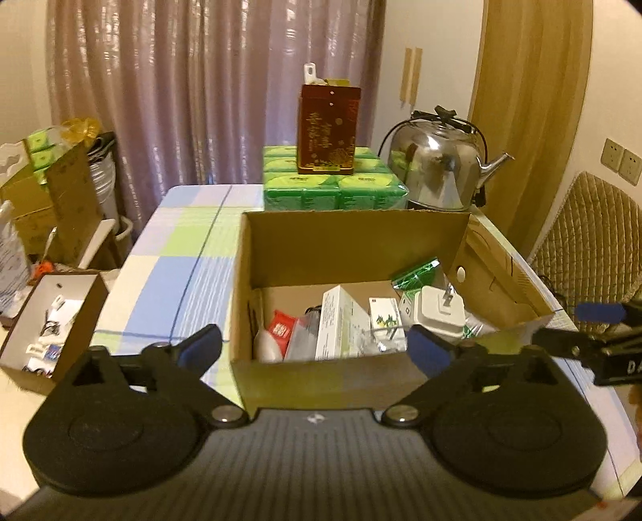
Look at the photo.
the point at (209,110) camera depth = 1237 millimetres
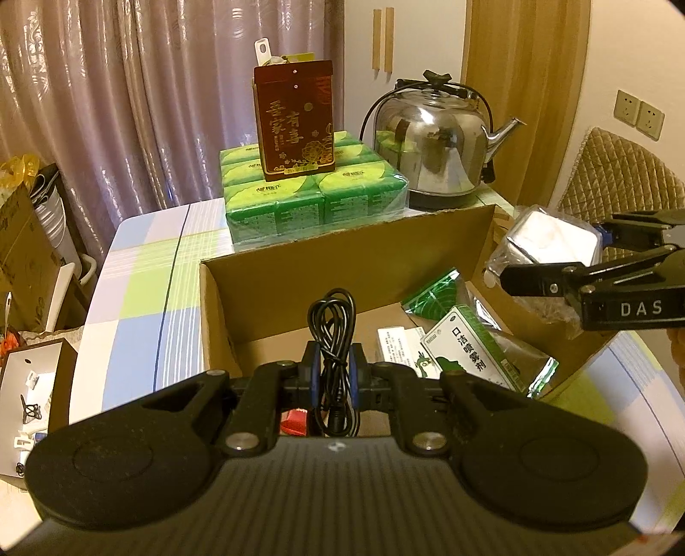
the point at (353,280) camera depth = 342 millimetres
